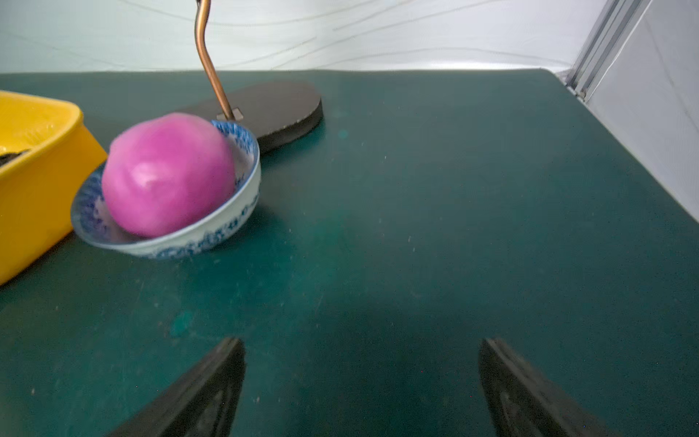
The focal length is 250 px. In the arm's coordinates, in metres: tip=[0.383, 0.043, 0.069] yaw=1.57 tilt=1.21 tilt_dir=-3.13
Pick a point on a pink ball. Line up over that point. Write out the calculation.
Pink ball: pixel (165, 173)
Spot straight below the gripper: (358, 386)
Offset right in the picture ≈ -0.118 m
Offset up in the picture ≈ 0.092 m
Picture right, in the arm's axes = (cos(yaw), sin(yaw)) = (cos(1.57), sin(1.57)) = (0.001, 1.000)
Picture up, in the arm's axes = (-sin(yaw), cos(yaw)) = (-1.000, 0.001)
Move = offset right * picture right + offset up * picture up = -0.118 * (0.001, 1.000) + 0.092 * (-1.000, 0.001) = (-0.092, -0.118) m
Target = tip + move = (0.383, 0.043) + (-0.092, -0.118) = (0.291, -0.075) m
Length of the move = sqrt((-0.092)^2 + (-0.118)^2) = 0.150 m
Lined up already (within 0.02 m)? 0.150 >= 0.02, so no
